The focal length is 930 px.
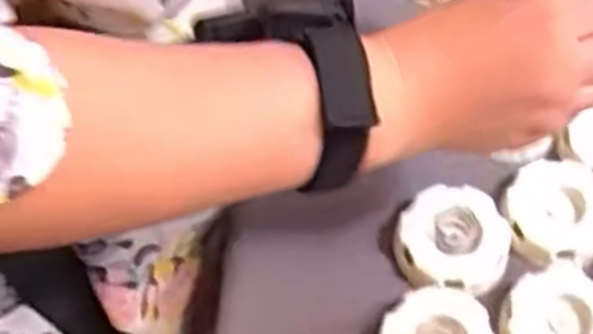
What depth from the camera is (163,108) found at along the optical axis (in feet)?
1.089

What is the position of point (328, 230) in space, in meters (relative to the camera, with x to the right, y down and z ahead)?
(0.019, 0.036, 0.539)

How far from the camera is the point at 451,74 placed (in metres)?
0.360

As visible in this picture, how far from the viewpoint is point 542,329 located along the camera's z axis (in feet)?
1.589

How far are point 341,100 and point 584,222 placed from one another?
235 millimetres

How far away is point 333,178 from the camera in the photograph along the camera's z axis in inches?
14.60

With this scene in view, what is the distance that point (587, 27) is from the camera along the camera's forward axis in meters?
0.376

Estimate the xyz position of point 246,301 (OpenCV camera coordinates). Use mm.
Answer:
(-26, 73, 513)

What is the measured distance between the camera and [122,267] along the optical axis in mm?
482

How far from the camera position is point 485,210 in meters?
0.514

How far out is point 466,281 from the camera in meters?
0.502

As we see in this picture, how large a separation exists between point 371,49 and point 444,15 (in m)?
0.034

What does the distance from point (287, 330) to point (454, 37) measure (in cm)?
20.8

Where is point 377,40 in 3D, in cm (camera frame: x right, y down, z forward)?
(3.3, -5.2, 37.8)

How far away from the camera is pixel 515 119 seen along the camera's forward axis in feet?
1.238
